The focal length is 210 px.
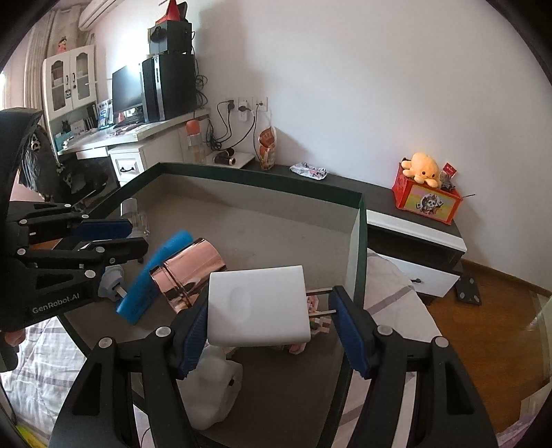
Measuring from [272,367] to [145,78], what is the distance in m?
1.210

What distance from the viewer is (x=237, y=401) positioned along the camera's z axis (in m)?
0.107

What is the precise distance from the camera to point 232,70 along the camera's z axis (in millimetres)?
889

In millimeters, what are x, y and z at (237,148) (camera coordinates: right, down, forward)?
(-202, -521, 1173)

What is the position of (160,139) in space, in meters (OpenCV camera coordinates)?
(-0.522, -0.453, 0.823)

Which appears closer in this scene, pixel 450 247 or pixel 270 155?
pixel 450 247

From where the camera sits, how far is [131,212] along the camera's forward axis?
19.5 cm

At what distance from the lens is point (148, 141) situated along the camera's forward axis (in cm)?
76.8

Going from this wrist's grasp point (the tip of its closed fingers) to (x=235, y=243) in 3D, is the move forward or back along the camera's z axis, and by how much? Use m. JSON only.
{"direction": "forward", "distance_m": 0.093}

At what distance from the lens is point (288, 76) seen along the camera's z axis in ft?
2.748

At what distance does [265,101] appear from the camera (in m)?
0.961

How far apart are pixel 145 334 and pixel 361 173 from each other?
114.4 cm

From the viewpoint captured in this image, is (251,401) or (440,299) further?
(440,299)

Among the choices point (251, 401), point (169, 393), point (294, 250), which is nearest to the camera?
point (169, 393)

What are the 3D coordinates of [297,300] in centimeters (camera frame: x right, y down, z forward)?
(1.2, 3.1, 9.8)

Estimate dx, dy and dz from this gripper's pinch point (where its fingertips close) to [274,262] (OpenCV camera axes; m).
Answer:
(0.001, -0.011, 0.075)

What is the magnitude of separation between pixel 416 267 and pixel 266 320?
0.966 metres

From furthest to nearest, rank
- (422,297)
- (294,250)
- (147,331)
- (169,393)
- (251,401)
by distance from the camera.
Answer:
(422,297) > (294,250) > (147,331) > (251,401) > (169,393)

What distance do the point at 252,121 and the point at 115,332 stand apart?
3.803 feet

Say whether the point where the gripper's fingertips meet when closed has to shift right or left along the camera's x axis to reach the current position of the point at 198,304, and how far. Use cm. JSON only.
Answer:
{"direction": "left", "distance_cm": 3.6}

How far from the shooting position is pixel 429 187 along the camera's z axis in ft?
2.395

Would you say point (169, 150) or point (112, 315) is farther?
point (169, 150)

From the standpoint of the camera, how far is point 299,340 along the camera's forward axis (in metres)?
0.089

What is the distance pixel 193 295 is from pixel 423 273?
102.0cm

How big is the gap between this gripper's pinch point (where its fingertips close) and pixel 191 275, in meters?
0.059

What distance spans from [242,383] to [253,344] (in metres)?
0.059

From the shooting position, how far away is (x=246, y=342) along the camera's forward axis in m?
0.089
